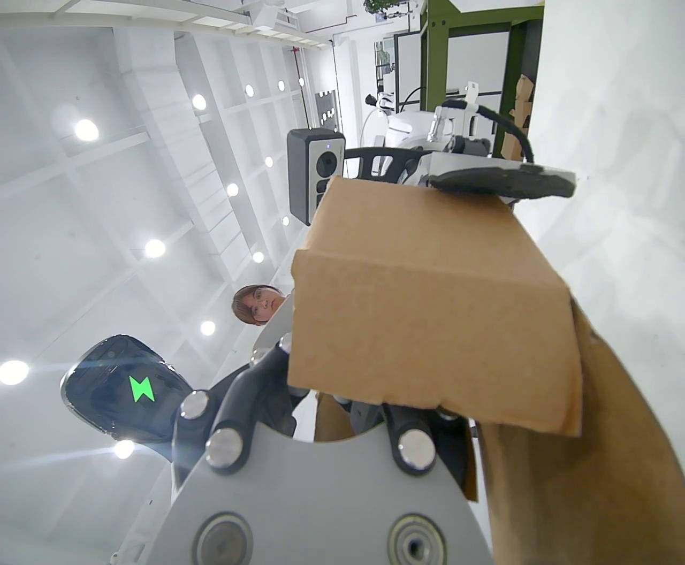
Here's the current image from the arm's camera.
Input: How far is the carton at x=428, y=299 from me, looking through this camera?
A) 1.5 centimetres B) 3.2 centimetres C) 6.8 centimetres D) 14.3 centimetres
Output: C
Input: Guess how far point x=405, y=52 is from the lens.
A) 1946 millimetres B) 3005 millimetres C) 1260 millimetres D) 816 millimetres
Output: C
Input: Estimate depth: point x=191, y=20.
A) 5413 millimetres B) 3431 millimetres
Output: B
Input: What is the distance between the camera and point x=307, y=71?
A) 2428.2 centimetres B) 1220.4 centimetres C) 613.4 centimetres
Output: C
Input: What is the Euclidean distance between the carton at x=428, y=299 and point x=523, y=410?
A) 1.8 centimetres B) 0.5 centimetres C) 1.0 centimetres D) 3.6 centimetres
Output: D
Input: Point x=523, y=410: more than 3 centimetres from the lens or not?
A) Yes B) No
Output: A
